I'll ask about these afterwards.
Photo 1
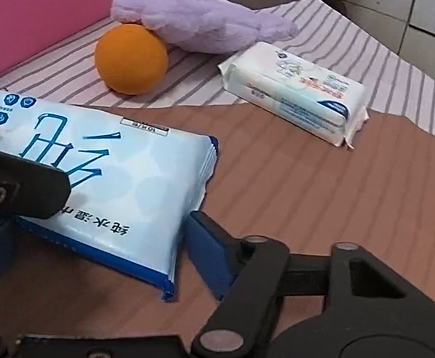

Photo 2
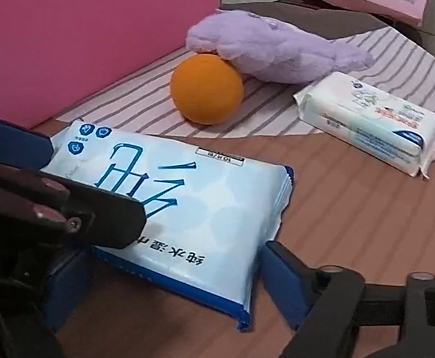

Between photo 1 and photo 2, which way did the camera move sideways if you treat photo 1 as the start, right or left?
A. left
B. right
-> A
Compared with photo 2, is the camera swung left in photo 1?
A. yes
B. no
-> B
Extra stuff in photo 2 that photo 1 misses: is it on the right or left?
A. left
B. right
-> A
